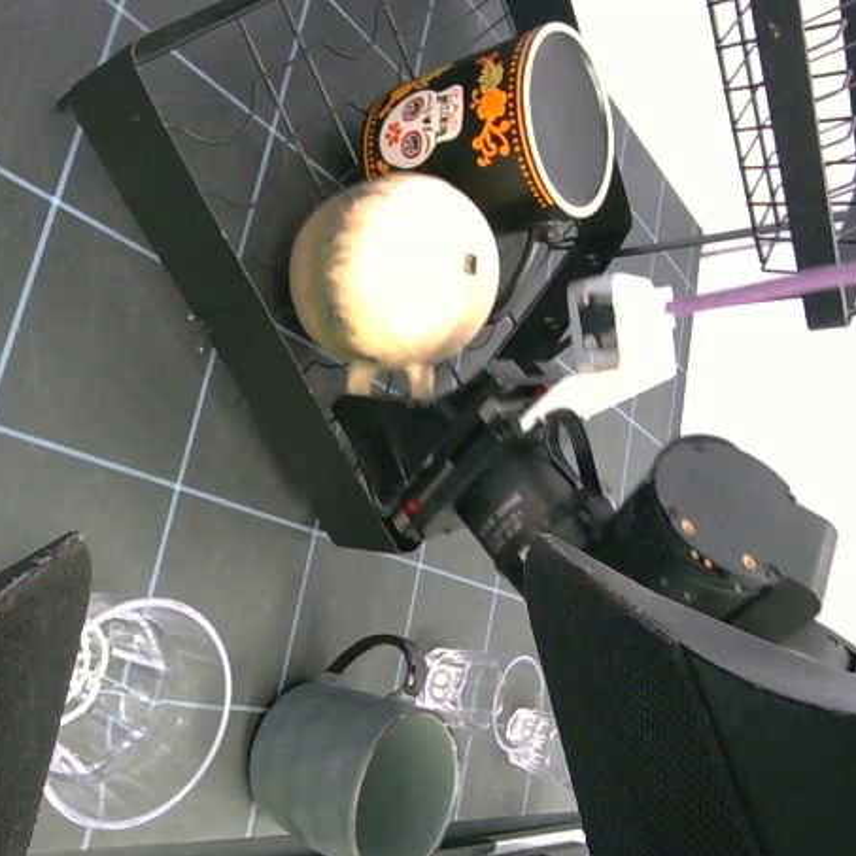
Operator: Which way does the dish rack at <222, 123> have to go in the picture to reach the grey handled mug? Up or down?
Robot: Down
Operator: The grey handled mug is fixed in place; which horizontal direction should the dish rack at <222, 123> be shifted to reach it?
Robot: Right
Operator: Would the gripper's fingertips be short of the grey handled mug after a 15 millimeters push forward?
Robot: Yes
